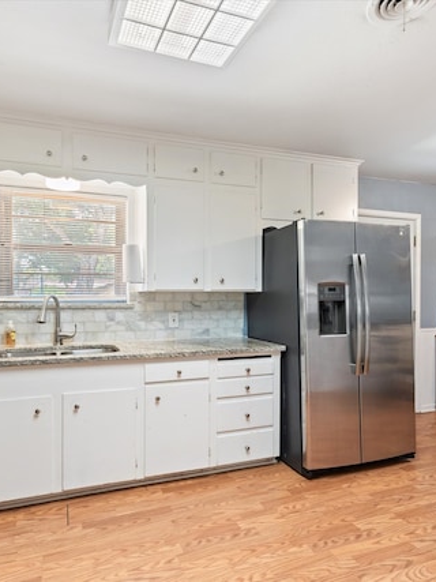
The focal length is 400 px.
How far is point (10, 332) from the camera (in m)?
2.80
